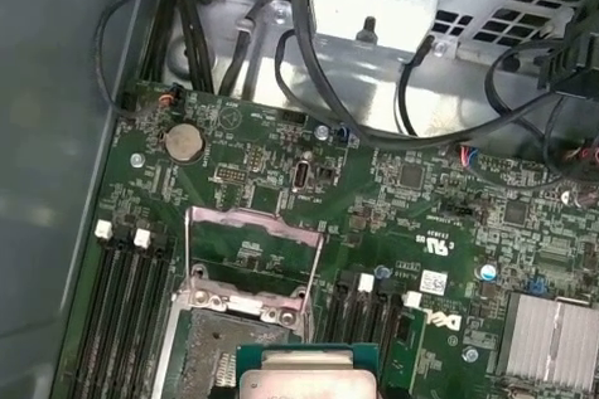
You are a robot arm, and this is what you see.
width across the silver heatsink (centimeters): 4.7
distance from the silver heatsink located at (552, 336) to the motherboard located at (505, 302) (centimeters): 2.7
